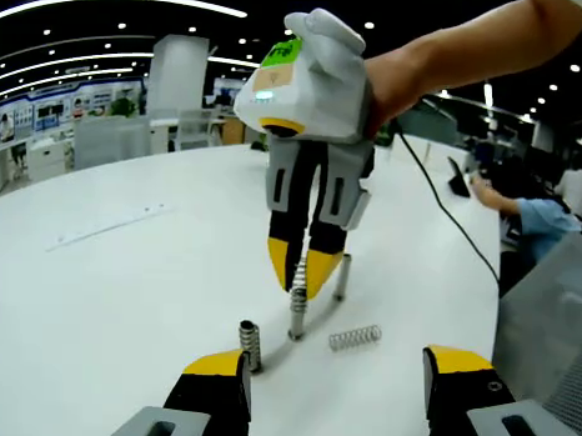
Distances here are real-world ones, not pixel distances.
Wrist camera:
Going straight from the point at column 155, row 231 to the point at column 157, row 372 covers 28.0 cm.
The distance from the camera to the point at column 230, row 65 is 559.6 cm.
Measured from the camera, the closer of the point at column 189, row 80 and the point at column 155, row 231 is the point at column 155, row 231.
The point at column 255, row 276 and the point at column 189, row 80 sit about 577.2 cm from each other.
